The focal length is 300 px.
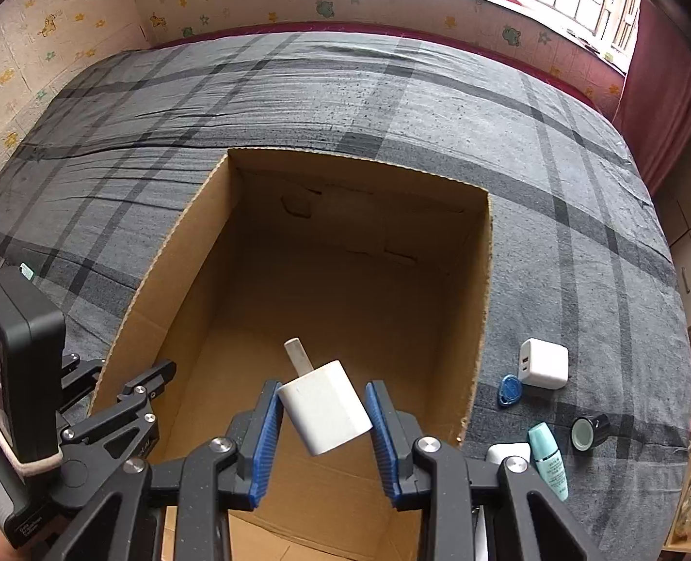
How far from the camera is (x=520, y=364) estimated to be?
0.25m

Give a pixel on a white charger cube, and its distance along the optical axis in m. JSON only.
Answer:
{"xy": [543, 363], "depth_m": 0.231}

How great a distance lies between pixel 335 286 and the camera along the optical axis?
11.29 inches

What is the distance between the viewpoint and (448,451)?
0.231ft

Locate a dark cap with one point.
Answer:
(588,431)

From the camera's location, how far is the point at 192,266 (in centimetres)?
20.9

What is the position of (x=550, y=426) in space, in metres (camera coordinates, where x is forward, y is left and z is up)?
(0.221, -0.210, -0.138)

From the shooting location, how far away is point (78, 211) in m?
0.35

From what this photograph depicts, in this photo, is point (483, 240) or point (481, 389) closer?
point (483, 240)

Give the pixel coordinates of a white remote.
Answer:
(508, 453)

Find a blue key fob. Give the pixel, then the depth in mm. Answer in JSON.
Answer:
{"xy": [509, 391], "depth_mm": 237}

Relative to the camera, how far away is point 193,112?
18.54 inches

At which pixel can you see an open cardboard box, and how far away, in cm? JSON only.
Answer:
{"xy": [481, 315], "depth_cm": 15.8}

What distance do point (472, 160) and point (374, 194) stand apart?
9.70 inches

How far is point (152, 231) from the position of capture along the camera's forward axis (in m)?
0.33

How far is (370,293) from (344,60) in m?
0.56

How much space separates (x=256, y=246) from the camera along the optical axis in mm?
309

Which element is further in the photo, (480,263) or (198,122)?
(198,122)

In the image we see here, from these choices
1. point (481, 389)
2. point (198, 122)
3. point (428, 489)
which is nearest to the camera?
point (428, 489)

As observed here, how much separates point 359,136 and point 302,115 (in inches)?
4.42

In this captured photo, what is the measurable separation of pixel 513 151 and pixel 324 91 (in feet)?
1.13

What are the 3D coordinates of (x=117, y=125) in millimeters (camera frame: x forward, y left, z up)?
(488, 529, 394)

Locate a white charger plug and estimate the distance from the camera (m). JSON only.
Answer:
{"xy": [326, 407], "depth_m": 0.096}
